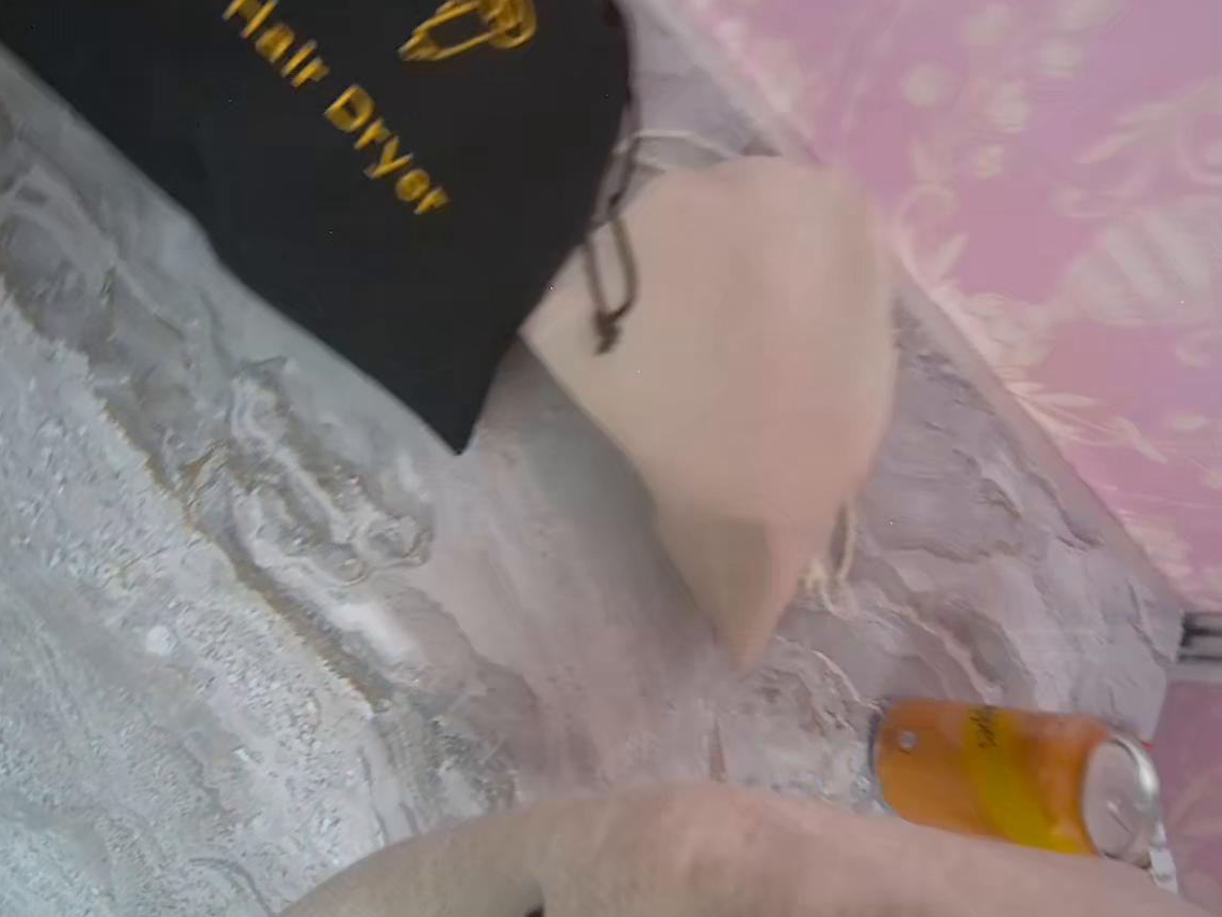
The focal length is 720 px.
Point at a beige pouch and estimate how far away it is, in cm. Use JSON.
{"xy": [739, 391], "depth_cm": 31.7}
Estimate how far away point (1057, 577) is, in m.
0.500
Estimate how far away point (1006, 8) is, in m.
0.349
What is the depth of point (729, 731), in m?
0.378
